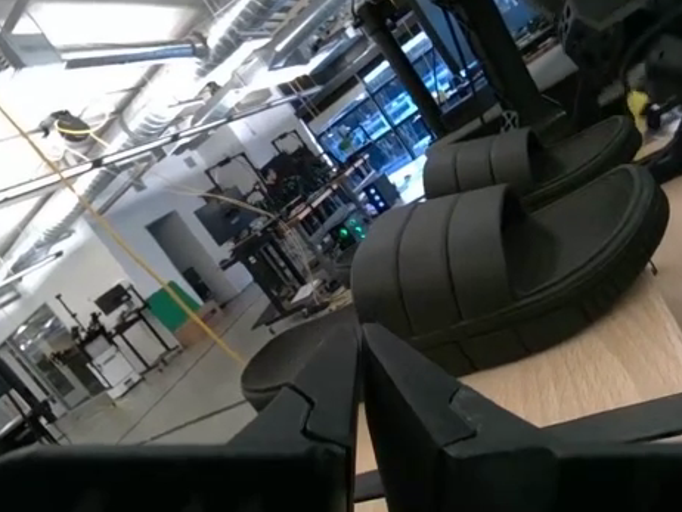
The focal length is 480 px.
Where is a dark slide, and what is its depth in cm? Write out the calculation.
Position in the image: (484, 278)
Endpoints: (357, 307), (661, 240)
Apparent span = sqrt((661 - 357)^2 + (307 - 240)^2) = 311 px
Actual span: about 11.6 cm
Distance = focal length * actual span / apparent span = 480 * 11.6 / 311 = 17.9 cm
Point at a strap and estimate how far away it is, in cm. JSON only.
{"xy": [487, 208], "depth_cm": 19.7}
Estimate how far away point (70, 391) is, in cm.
453.9
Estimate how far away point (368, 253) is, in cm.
21.2
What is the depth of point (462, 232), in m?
0.193
